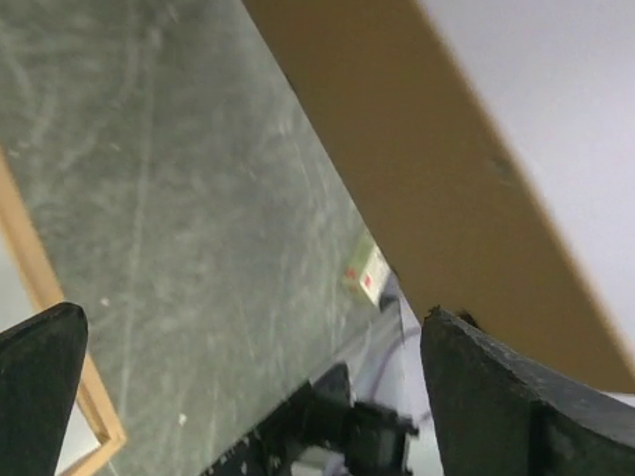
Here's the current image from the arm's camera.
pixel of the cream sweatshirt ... cream sweatshirt not found
